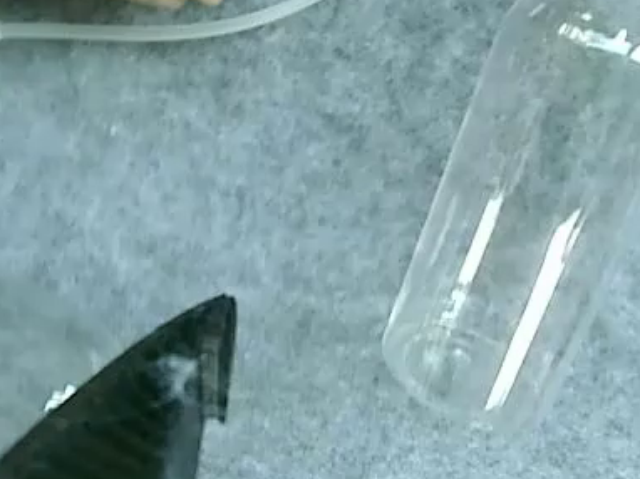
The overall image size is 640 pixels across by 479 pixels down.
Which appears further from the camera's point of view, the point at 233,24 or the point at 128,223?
the point at 128,223

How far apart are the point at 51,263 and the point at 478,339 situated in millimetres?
112

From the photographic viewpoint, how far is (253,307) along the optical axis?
0.198 m

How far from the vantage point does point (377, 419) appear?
0.213 metres

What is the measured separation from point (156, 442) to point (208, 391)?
1.6cm

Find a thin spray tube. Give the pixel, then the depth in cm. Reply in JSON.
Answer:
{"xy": [203, 32], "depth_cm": 16.8}

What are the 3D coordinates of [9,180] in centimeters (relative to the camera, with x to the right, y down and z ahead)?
(-7.6, -1.5, 18.3)

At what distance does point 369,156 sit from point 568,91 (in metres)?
0.048

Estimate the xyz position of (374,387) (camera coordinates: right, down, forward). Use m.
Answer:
(0.015, 0.040, 0.209)

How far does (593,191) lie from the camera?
0.184 metres

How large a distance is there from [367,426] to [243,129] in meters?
0.091

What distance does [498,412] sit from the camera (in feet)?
0.695

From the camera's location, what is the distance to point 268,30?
168 millimetres

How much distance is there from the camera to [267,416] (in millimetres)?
213

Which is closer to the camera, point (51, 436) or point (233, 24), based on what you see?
point (51, 436)

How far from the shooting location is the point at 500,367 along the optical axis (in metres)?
0.205

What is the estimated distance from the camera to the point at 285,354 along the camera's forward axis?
20.4 cm

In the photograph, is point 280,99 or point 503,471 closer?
point 280,99
